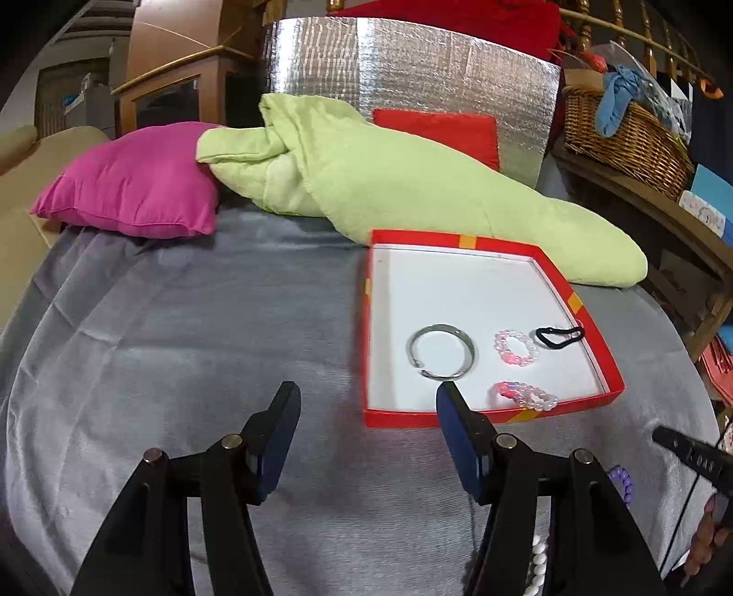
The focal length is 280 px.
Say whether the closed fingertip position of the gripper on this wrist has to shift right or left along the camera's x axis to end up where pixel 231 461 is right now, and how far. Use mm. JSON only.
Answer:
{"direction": "left", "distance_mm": 39}

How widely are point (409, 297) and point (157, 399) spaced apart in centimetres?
28.1

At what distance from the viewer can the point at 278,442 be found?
8.7 cm

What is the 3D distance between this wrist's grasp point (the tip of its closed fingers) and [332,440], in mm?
87

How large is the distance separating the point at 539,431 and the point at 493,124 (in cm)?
94.0

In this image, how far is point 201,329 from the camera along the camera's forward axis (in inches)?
10.32

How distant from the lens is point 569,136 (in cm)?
56.6

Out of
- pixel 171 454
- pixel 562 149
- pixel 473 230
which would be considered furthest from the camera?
pixel 562 149

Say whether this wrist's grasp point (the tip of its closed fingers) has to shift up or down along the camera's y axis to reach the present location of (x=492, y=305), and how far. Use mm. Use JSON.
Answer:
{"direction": "up", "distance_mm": 47}

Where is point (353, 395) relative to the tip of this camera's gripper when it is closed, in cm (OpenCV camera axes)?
(-1.0, 3.1, 9.2)

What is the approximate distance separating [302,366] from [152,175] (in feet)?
1.305

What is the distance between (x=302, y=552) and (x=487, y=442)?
0.466 feet

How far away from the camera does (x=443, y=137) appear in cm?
72.5

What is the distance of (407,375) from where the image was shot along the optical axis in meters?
0.241

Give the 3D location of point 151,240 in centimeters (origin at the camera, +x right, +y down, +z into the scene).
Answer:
(-38.2, -13.2, 38.0)

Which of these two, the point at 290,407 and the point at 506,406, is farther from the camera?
the point at 506,406

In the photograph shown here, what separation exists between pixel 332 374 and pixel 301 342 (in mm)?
48

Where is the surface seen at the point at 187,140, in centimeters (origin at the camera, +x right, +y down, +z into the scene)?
(-32.2, -31.4, 35.6)

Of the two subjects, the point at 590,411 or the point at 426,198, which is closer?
the point at 590,411

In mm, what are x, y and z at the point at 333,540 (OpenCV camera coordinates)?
(-20, 141, 134)

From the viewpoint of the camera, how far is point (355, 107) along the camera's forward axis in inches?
28.76

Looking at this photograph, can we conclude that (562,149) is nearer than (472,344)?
No

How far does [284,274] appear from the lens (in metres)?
0.350

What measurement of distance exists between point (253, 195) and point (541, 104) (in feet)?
3.190

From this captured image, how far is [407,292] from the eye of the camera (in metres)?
0.322

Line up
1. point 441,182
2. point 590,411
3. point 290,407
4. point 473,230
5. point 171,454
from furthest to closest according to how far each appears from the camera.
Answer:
point 473,230 > point 441,182 > point 590,411 > point 171,454 > point 290,407

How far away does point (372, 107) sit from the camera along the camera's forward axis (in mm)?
732
